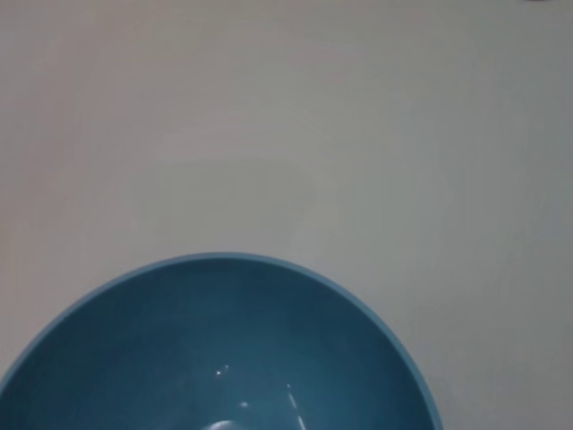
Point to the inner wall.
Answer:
(224, 348)

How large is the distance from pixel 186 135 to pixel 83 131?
0.07m

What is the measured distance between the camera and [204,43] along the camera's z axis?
40.8 centimetres

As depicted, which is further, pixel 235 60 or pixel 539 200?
pixel 235 60

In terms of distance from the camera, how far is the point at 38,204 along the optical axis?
31.4 cm

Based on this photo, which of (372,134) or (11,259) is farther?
(372,134)

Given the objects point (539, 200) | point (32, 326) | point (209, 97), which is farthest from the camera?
point (209, 97)

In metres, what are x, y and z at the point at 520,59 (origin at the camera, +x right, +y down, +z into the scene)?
(0.162, -0.111, 0.388)

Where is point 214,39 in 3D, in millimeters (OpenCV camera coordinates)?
(-59, -133, 410)

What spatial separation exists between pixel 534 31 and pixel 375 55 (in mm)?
122

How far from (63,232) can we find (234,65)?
17.0 cm

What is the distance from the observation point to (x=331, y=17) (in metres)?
0.42

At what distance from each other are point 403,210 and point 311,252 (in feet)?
0.20

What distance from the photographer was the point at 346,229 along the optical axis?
0.30 metres

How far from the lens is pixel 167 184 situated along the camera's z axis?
12.64 inches

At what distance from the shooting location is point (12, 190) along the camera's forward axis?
321 mm

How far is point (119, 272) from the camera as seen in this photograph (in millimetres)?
284

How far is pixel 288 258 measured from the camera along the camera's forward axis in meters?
0.29
